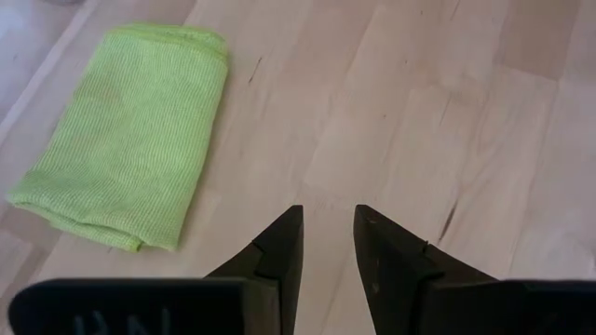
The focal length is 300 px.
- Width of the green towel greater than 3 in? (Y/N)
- Y
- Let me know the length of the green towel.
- In real life, the green towel is about 6.0 in long.
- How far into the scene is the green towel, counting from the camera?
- From the lens, the green towel is about 7.6 in away.
